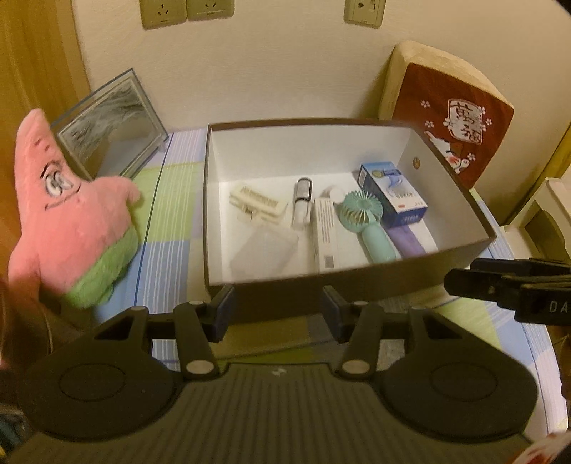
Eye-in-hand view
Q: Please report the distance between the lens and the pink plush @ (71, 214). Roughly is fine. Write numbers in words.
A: twenty-two centimetres
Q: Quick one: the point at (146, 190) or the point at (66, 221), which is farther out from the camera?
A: the point at (146, 190)
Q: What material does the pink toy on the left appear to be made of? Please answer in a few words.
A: Soft plush fabric
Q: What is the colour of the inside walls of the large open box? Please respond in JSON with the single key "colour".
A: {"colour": "white"}
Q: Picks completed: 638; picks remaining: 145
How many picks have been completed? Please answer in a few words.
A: 638 picks
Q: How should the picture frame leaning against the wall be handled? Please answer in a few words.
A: Gently, holding it by its edges
